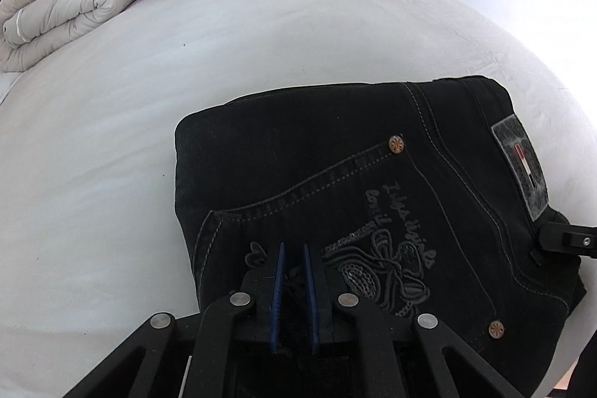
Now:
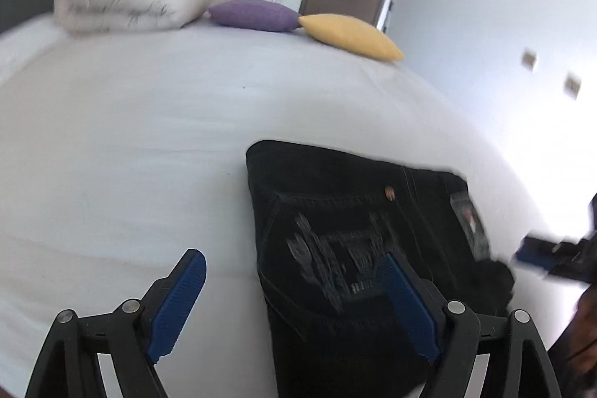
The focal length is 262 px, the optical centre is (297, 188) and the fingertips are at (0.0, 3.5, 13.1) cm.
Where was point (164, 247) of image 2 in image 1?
[112, 307]
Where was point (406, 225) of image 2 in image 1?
[429, 194]
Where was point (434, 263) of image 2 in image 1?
[481, 248]
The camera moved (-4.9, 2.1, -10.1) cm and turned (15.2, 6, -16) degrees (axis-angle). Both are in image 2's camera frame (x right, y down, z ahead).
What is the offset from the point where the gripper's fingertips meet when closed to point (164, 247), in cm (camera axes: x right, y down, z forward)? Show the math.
In image 1: (112, 307)
Lens distortion: too large to triangulate
Depth: about 20.0 cm
Right of the camera: about -11.4 cm
Down from the camera: about 5.1 cm
Offset = (right, down, depth) - fingertips = (-11.4, 5.1, 20.0) - (0.0, 3.5, 13.1) = (-11.4, 1.6, 6.9) cm
Would closing now pinch that exact spot? no
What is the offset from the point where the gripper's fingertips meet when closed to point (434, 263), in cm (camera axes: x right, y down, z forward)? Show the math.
In image 1: (481, 248)
Lens distortion: large, but it has little effect on this depth
With the camera's turn undone = (481, 248) rotated by (-15.2, -6, 16) degrees = (429, 370)
Parallax in y = 370 - 263 = 107 px
Pixels from centre = 370 - 188 = 182 px
Depth = (focal length * move down - pixels from centre * move ahead) / parallax = (262 * 2.1 - 182 * (-10.1)) / 107 = (550.2 - (-1838.2)) / 107 = 2388.4 / 107 = 22.3 cm
Right of the camera: about 13.4 cm
Down from the camera: about 7.3 cm
Offset = (right, down, depth) - fingertips = (13.4, 7.3, 22.3) - (0.0, 3.5, 13.1) = (13.4, 3.8, 9.2) cm
Would closing now pinch that exact spot? no
